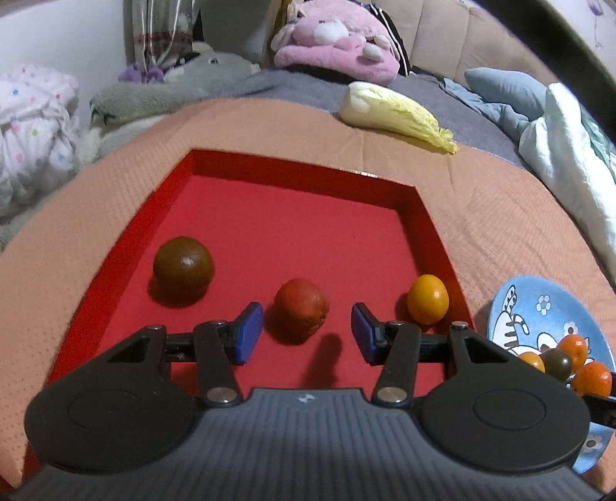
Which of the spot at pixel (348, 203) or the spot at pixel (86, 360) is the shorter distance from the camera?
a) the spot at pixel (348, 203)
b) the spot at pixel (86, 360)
b

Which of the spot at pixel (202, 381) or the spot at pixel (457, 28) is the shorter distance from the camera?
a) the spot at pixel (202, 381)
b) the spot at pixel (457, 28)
a

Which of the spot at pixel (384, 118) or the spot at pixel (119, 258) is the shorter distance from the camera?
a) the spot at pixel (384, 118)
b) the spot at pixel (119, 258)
b

